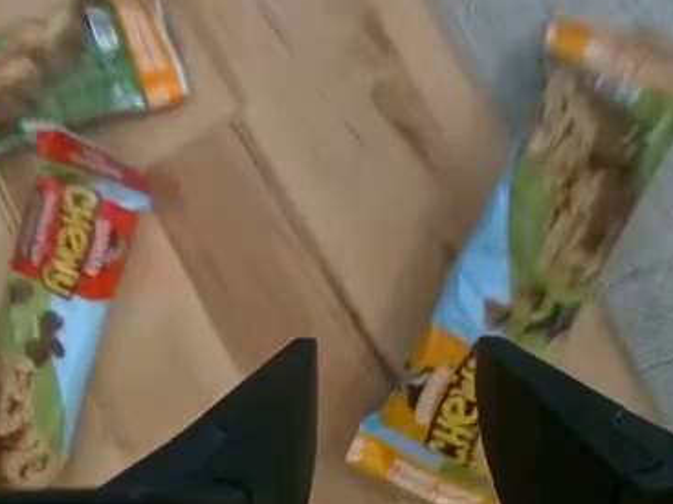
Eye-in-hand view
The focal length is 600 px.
* **far object the red-pink bar at (44, 323) vs the green-tan bar at (532, 275):** the red-pink bar
* **viewer distance to the spot at pixel (486, 209):** 15 centimeters
* **nearer to lens (the spot at pixel (584, 120) / the spot at pixel (584, 404)):** the spot at pixel (584, 404)
* **range to the spot at pixel (156, 444):** 19 centimeters
* **true distance the spot at pixel (301, 418) to the red-pink bar at (44, 323):** 12 centimeters
* **the spot at pixel (457, 376) or the spot at pixel (259, 499) in front:** the spot at pixel (259, 499)
* **lens-to-spot at pixel (301, 418) distance:** 9 centimeters
* **spatial distance the green-tan bar at (532, 275) to the spot at pixel (156, 444):** 13 centimeters
